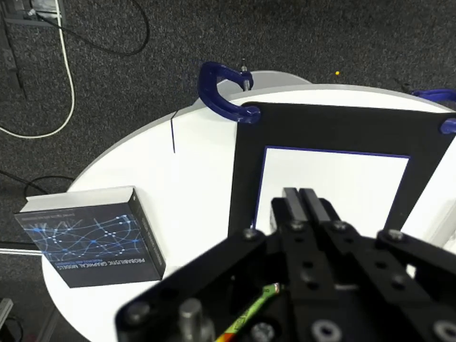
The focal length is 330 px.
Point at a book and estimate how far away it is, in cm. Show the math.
Position in the image: (86, 227)
Opposite edges: (35, 244), (152, 232)
Apparent size = sqrt((152 - 35)^2 + (244 - 232)^2) = 118 px
Physical size ≈ 21.9 cm
Distance from the camera = focal length * physical size / apparent size = 330 * 21.9 / 118 = 61.2 cm
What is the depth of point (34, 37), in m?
1.119
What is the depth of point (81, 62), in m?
1.178
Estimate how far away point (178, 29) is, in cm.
111.8
